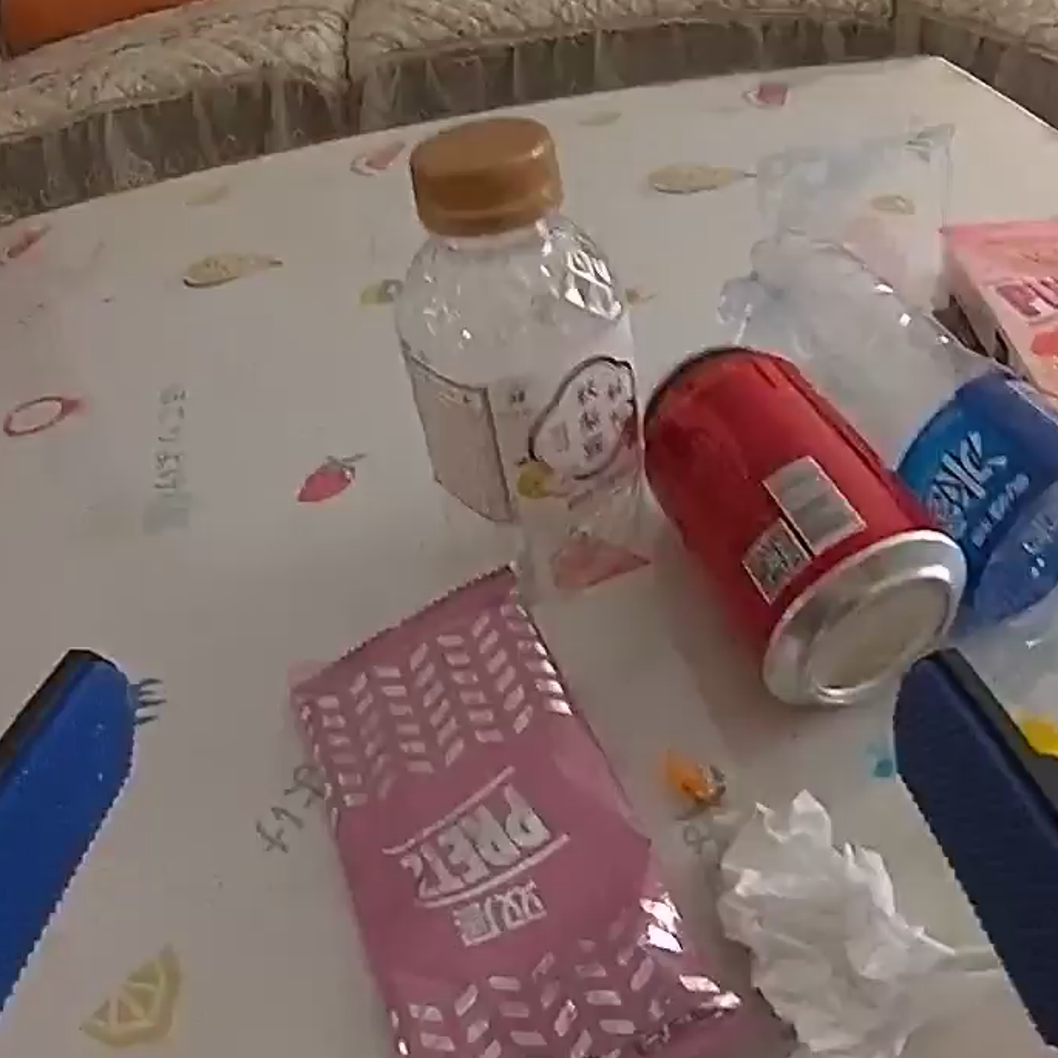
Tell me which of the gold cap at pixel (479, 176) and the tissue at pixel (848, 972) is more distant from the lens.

Looks like the gold cap.

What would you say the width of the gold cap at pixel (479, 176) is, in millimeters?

roughly 38 millimeters

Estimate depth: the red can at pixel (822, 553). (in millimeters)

229 millimeters.

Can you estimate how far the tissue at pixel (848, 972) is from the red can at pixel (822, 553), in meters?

Straight line: 0.105 meters.

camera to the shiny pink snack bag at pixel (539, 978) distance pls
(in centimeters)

Approximately 19.9 centimeters.

